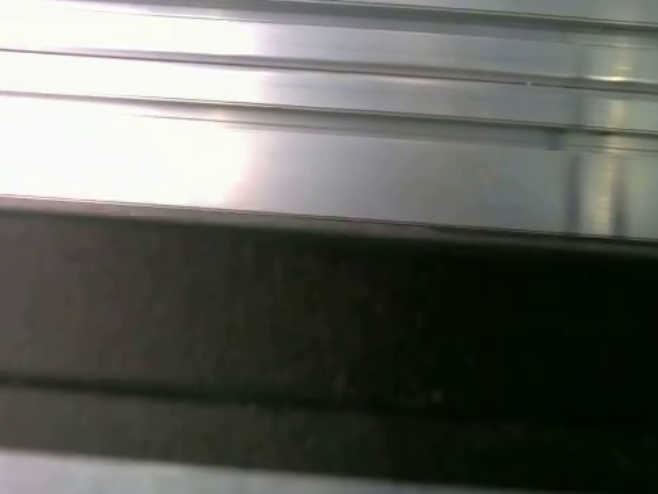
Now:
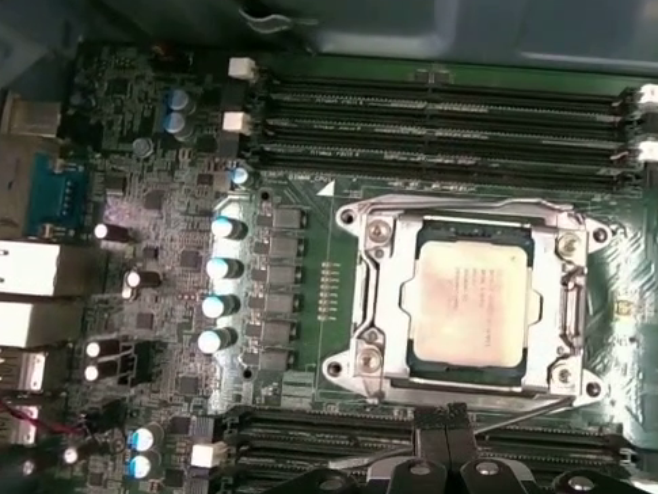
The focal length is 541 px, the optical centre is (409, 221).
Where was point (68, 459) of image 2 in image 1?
out of view
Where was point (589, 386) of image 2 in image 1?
out of view
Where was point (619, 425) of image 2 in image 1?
out of view
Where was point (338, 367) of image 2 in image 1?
out of view
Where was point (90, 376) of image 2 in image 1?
out of view
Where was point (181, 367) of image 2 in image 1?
out of view
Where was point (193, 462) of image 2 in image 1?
out of view
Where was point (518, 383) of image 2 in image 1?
out of view
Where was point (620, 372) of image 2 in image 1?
out of view
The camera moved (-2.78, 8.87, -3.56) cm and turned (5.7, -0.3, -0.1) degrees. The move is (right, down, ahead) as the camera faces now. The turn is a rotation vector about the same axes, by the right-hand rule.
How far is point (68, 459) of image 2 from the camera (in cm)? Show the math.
In image 1: out of view, so can't triangulate
Depth by eye ≈ 18.3 cm
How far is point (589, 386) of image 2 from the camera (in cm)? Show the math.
In image 1: out of view, so can't triangulate
Depth by eye ≈ 19.5 cm
